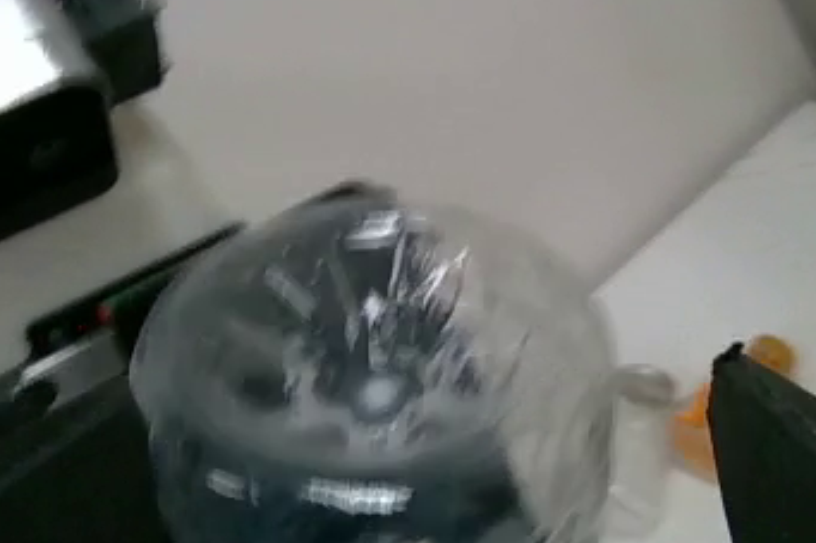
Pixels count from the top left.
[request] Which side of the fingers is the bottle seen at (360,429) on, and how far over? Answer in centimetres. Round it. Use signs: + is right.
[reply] -1
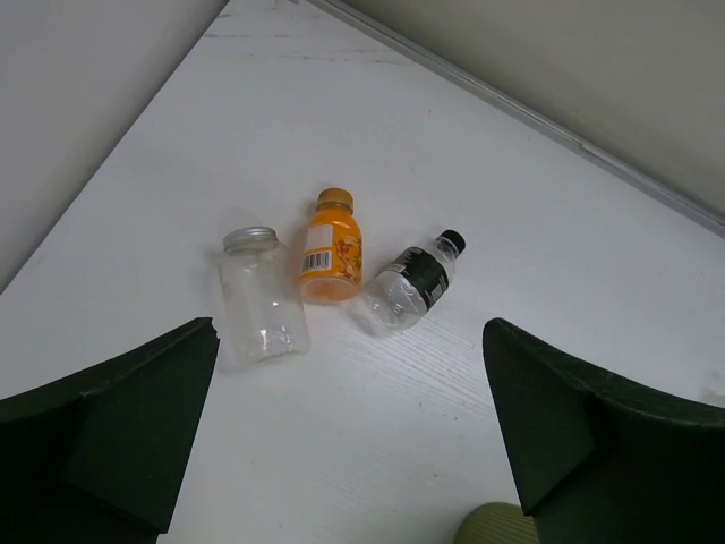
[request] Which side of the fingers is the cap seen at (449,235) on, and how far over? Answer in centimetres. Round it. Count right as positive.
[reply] 10
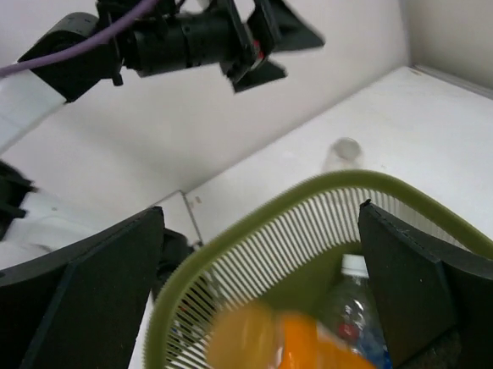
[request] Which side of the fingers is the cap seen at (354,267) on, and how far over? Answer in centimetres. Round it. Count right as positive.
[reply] 9
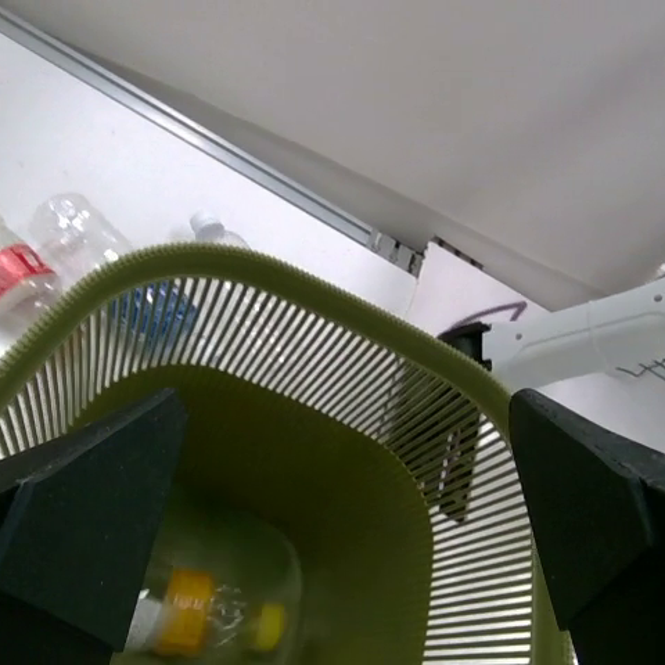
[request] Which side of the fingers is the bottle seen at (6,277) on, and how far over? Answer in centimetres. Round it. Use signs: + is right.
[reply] -29
